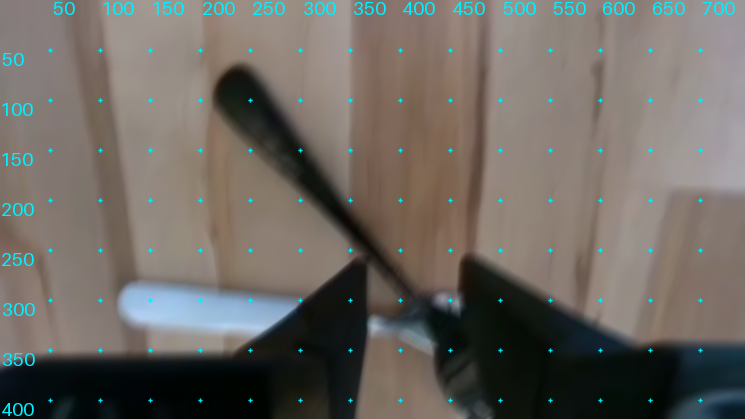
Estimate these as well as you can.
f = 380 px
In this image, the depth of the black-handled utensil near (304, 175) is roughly thirteen centimetres.
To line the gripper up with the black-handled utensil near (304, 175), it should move four centimetres left and two centimetres up.
